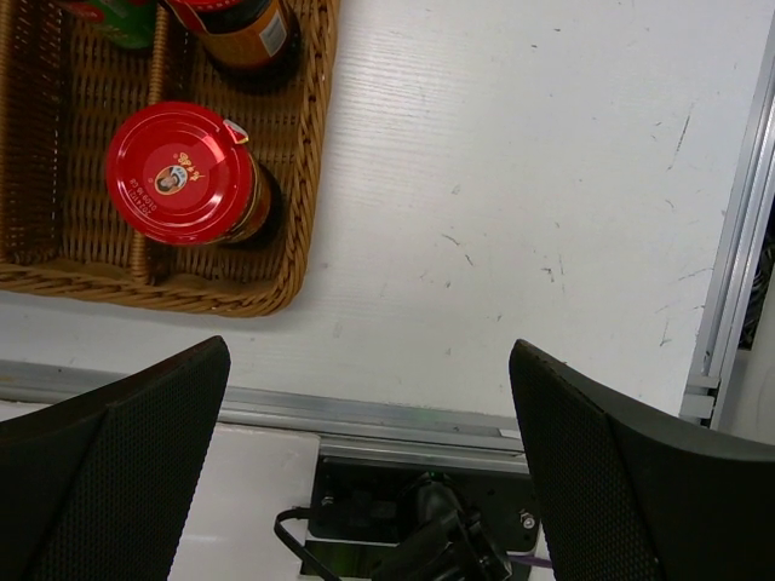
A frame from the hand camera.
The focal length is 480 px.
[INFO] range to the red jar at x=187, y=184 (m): 0.217
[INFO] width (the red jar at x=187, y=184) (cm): 6.3
